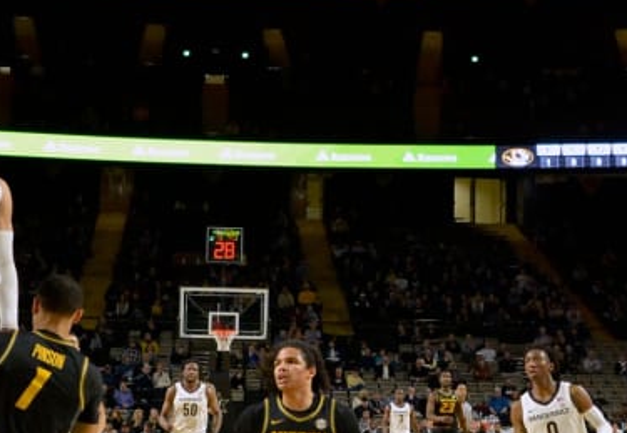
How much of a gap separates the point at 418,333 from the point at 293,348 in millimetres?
24236

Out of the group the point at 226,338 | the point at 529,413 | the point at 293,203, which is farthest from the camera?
the point at 293,203

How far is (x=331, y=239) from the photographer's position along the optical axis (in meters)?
39.2

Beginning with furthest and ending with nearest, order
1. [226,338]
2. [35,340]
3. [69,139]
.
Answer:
1. [69,139]
2. [226,338]
3. [35,340]

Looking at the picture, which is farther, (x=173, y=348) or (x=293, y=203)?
(x=293, y=203)

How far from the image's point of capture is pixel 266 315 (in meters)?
25.7

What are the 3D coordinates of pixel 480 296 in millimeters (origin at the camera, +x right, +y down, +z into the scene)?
(4827, 2337, 32587)

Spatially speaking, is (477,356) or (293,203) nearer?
(477,356)

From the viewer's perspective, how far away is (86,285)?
33842 millimetres

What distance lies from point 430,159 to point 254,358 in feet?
30.5

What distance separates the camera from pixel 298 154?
33.3 m

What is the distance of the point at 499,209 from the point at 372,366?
58.5 ft

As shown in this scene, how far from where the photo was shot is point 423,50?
135ft

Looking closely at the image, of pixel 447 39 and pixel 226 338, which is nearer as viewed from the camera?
pixel 226 338

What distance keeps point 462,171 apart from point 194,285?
28.3ft

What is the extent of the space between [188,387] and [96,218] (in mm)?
27512

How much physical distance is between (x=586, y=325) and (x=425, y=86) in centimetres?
1200

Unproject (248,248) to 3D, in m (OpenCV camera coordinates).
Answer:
(-2.24, 1.09, 37.97)

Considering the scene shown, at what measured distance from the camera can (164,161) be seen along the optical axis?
106 feet

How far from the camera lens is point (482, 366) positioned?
27228 mm

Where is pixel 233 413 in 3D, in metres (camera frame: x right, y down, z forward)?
(-1.71, 4.22, 23.49)

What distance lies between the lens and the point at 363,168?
33173 mm

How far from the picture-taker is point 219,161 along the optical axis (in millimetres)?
32756
